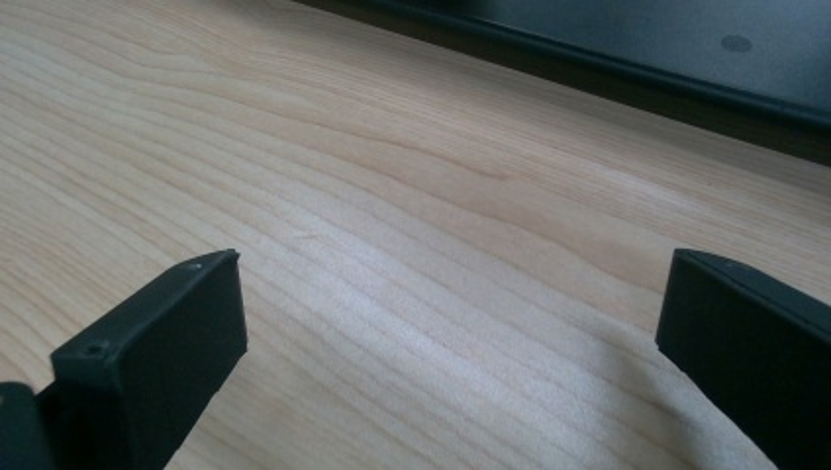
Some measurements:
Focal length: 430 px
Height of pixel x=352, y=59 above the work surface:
0.0 inches
